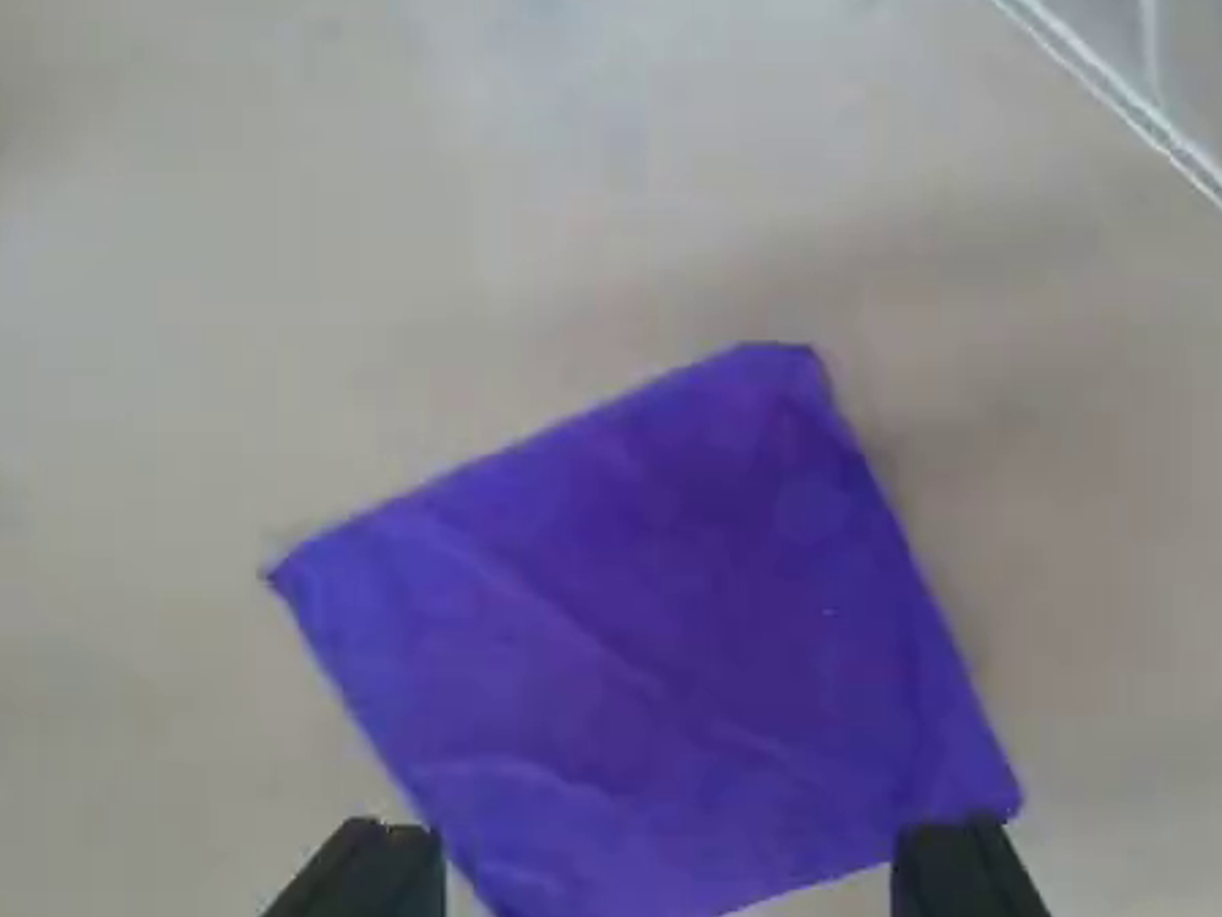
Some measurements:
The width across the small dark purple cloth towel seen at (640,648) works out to 28.7 cm.
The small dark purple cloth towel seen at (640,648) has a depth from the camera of 51.8 cm.
